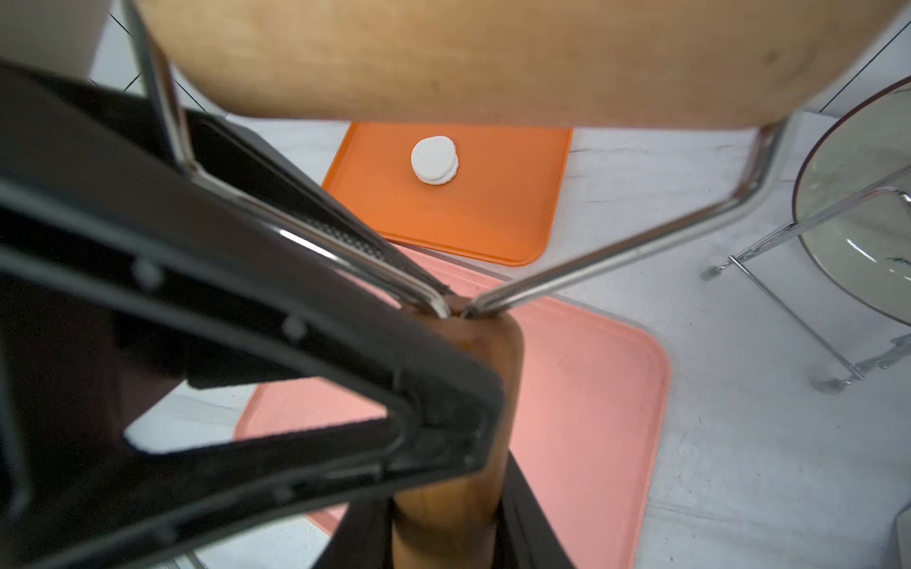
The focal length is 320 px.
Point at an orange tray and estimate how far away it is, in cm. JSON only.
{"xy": [492, 206], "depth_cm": 39.3}
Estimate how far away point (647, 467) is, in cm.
27.0
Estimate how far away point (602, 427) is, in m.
0.287
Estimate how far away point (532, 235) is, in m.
0.369
